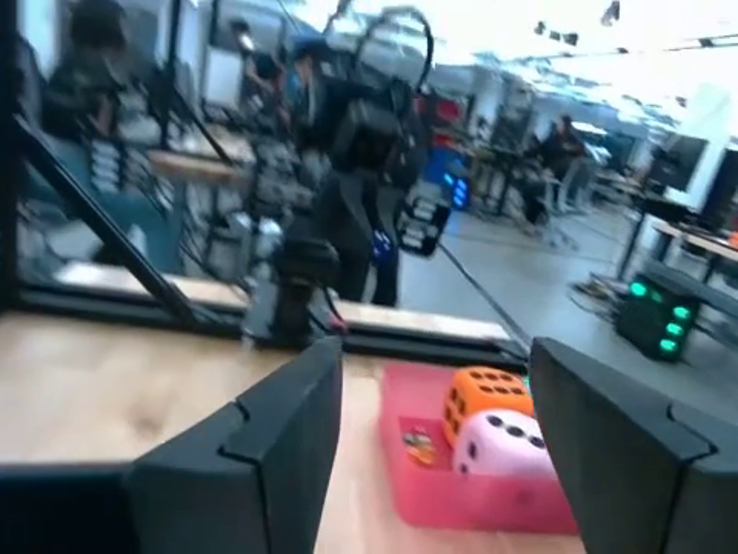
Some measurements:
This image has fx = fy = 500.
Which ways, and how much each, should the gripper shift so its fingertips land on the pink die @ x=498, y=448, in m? 0.083 m right, 0.255 m down and 0.274 m forward.
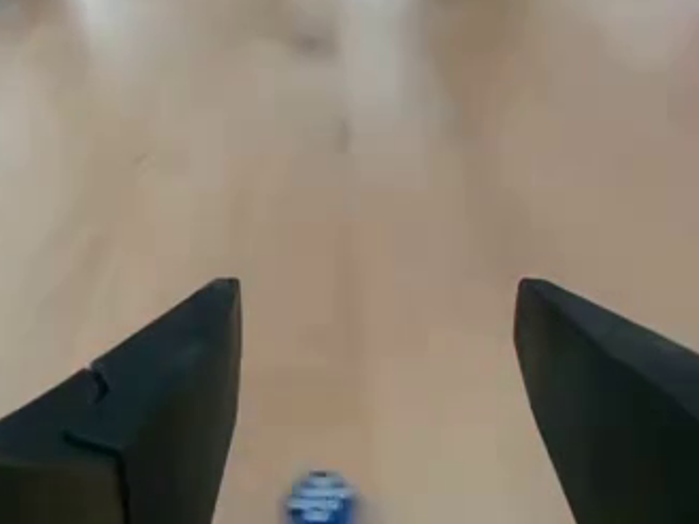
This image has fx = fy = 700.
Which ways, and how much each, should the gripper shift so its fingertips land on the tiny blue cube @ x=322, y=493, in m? 0.011 m left, 0.069 m down and 0.032 m forward.
